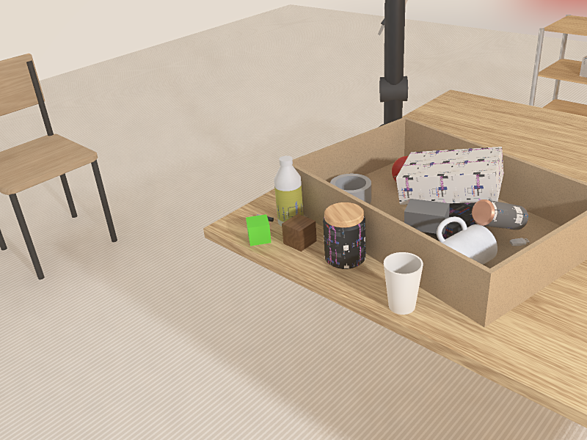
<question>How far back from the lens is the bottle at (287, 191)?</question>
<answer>1.38 m</answer>
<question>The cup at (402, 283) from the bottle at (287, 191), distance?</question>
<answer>0.40 m</answer>
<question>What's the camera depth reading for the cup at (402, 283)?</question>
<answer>1.10 m</answer>
